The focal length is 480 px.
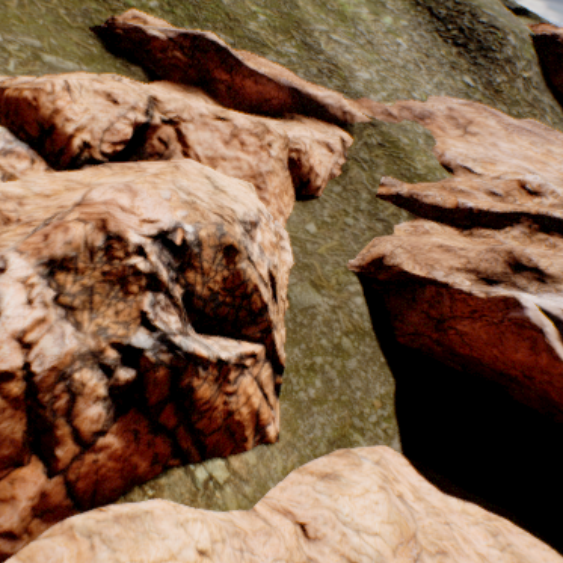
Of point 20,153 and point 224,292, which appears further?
point 20,153

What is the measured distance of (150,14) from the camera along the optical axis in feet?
105

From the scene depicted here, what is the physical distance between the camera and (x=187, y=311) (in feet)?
53.1

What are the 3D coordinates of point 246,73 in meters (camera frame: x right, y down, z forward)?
(-2.25, -13.14, 29.42)

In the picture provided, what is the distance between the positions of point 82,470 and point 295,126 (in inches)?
921

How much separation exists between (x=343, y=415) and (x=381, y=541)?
5763 mm

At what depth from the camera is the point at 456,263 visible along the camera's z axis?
2477 cm

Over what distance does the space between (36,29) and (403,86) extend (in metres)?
29.4

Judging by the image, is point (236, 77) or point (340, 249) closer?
point (340, 249)

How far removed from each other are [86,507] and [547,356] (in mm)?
18286

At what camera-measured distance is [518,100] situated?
50.5 metres

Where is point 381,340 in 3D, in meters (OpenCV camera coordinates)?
(4.66, 2.75, 24.49)

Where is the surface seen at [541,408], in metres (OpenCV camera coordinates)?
(12.18, 5.92, 25.42)

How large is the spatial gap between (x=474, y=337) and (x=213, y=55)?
857 inches

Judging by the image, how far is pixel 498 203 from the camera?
31533 millimetres

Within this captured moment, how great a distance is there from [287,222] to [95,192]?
40.0 ft

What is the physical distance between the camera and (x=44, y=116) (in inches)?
771

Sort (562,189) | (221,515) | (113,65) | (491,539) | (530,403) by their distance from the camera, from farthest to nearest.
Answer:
(562,189), (113,65), (530,403), (491,539), (221,515)

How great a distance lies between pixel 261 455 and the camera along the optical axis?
18.3m

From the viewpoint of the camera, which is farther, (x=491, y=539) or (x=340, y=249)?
(x=340, y=249)

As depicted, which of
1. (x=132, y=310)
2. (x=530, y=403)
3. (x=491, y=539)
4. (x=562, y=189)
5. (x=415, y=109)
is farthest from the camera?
(x=415, y=109)

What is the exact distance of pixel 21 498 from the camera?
12096mm

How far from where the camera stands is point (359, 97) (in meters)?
36.5
